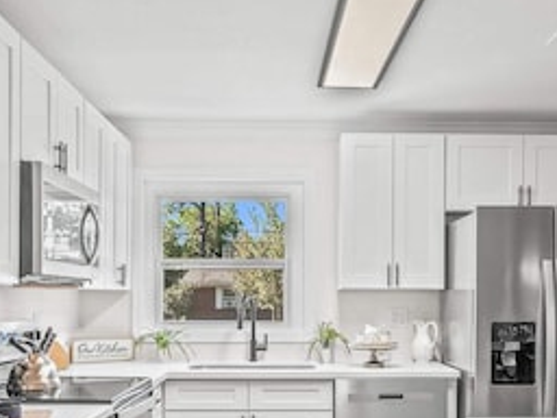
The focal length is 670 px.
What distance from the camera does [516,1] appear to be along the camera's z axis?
2.68 m

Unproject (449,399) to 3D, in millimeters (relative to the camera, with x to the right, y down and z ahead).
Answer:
(937, 1048, 3558)

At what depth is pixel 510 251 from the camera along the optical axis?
348 centimetres

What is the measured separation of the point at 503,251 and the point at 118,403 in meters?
2.10

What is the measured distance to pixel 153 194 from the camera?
440cm

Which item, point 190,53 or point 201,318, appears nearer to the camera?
point 190,53

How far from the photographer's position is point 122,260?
158 inches

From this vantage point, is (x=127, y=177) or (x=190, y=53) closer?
(x=190, y=53)

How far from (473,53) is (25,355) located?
2.48m

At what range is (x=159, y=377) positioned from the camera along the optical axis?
3.47 m

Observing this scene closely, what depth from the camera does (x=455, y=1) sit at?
2.68 m

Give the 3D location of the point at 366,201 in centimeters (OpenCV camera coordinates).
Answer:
(54, -3, 411)

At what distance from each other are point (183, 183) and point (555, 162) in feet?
7.60

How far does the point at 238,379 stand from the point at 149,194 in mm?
1429

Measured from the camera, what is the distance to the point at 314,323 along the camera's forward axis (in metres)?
4.29

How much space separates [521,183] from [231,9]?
2229 mm

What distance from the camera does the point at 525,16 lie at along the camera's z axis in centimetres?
282

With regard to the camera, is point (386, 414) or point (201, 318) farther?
point (201, 318)

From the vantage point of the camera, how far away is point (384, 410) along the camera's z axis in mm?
3531

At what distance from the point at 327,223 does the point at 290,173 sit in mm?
401

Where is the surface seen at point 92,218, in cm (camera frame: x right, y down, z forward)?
(-86, 6, 315)
